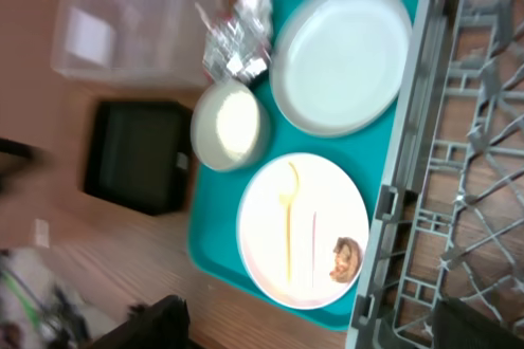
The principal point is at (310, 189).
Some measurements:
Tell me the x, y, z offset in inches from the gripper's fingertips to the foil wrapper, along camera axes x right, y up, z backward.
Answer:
[-3.9, 8.2, -14.2]
